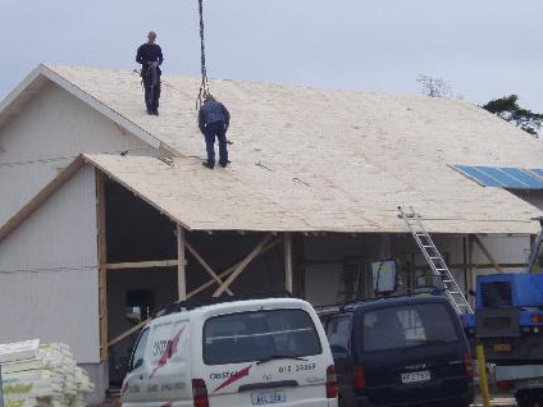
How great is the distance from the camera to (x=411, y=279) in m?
33.9

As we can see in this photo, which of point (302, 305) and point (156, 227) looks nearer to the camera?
point (302, 305)

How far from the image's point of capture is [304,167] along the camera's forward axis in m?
31.3

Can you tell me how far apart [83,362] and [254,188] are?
4.83 meters

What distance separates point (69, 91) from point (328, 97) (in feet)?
31.2

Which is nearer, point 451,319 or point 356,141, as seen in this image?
point 451,319

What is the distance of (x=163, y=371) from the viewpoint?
16.7 m

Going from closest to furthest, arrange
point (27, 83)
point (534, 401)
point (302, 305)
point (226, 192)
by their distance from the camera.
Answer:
point (302, 305), point (534, 401), point (226, 192), point (27, 83)

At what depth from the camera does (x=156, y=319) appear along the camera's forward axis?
17.7 metres

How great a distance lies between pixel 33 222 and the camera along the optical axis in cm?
2870

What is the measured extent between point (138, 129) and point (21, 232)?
3.26 metres

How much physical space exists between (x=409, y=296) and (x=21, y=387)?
5.35m

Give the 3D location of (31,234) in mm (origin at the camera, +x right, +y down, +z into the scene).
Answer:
(-4926, 644, 28760)

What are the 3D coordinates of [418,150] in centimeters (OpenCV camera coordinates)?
(380, -138, 3642)

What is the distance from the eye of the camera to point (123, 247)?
3222cm

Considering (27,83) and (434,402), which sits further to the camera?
(27,83)

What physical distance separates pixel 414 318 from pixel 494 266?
15.0 metres

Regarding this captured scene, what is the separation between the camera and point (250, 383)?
15.6m

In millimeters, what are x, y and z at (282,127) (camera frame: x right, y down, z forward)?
(262, -1838, 33902)

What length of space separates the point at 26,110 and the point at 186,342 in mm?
18336

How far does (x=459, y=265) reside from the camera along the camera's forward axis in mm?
34264

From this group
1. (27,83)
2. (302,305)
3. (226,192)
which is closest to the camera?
(302,305)

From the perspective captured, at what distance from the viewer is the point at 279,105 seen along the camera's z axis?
118 ft
